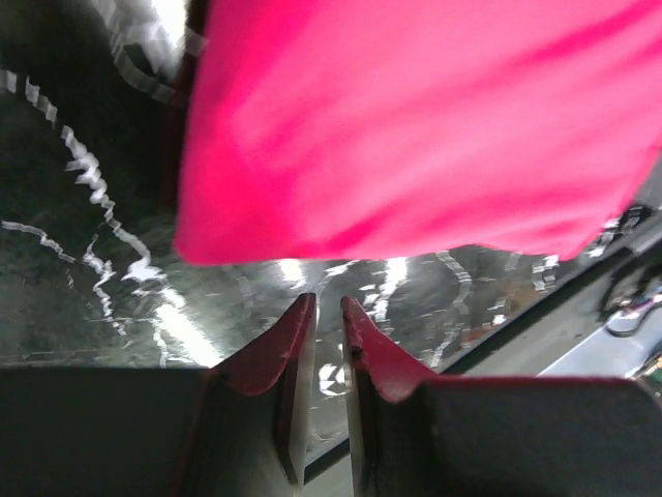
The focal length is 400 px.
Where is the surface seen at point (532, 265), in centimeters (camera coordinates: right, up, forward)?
(13.8, -0.9, 27.6)

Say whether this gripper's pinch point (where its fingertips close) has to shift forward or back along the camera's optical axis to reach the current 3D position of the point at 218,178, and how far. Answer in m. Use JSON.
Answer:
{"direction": "back", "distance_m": 0.041}

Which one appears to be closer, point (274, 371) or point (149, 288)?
point (274, 371)

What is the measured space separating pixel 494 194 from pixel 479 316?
146 millimetres

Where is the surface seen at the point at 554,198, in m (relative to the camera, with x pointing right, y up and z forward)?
(0.092, 0.022, 0.165)

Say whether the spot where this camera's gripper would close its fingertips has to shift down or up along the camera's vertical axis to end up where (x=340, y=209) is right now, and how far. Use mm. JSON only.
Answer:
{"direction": "up", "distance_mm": 33}

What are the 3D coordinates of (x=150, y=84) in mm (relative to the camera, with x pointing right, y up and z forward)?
(-46, 42, 101)

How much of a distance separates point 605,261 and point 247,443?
1.294 feet

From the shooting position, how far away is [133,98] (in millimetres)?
101

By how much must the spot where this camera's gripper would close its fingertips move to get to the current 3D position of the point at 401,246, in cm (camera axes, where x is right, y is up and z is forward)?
(2.8, 2.1, 0.0)

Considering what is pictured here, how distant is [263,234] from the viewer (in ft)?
0.408

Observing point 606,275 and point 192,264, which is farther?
point 606,275

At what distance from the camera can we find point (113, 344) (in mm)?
140

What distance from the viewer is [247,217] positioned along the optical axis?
4.69 inches

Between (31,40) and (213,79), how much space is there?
0.123 feet

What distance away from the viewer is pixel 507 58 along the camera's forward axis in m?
0.120

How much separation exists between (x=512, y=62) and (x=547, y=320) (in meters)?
0.294

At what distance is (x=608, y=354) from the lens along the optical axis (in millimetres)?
565

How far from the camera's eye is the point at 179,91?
105 millimetres

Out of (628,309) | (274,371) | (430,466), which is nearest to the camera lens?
(430,466)

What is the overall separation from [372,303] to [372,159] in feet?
0.324

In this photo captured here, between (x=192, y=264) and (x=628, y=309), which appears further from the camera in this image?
(x=628, y=309)

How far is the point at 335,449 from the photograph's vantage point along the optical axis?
11.54 inches

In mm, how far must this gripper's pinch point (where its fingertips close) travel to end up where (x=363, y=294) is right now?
51

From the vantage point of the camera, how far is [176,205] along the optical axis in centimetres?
12.3

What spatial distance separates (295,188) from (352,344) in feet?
0.161

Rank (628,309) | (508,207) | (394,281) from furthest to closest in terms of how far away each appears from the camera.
(628,309), (394,281), (508,207)
